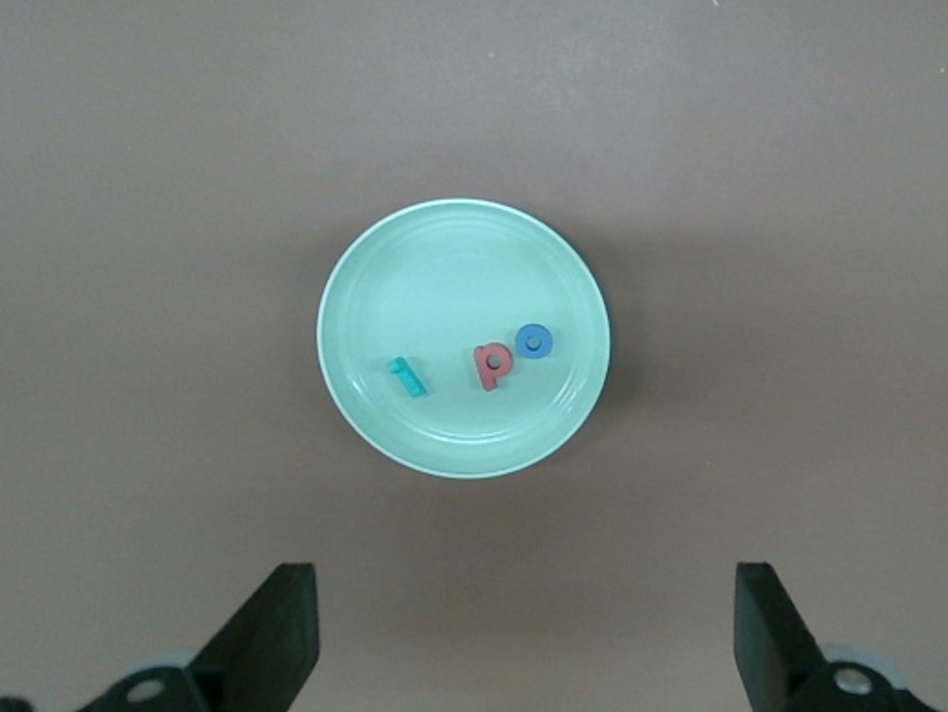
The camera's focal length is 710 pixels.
Q1. How far is the green plate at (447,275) displaced sideways from the gripper fingers?
A1. Left by 77 mm

Q2. on the wrist cam picture how far up or down is the green plate from where the fingers aim
A2. Up by 57 mm

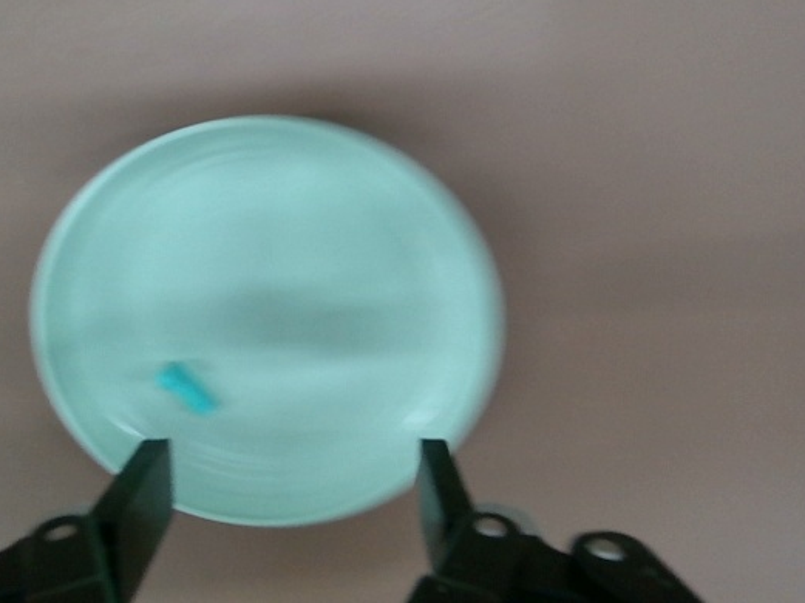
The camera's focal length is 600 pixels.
Q3. How far is the green plate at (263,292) displaced sideways from the gripper fingers?
A3. Left by 22 mm

Q4. on the wrist cam picture how far up or down is the green plate from where the fingers aim
A4. Up by 27 mm

